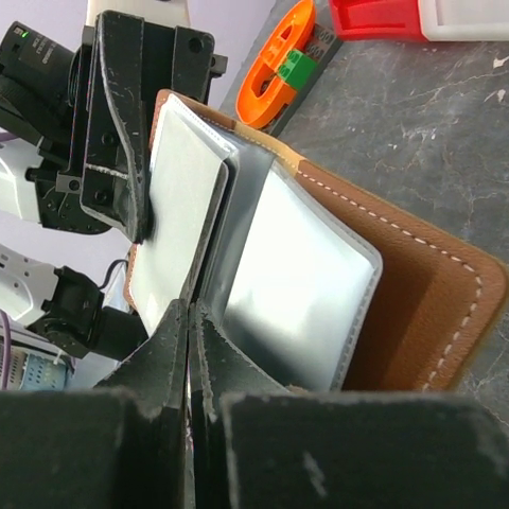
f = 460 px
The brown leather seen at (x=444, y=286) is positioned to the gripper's right.
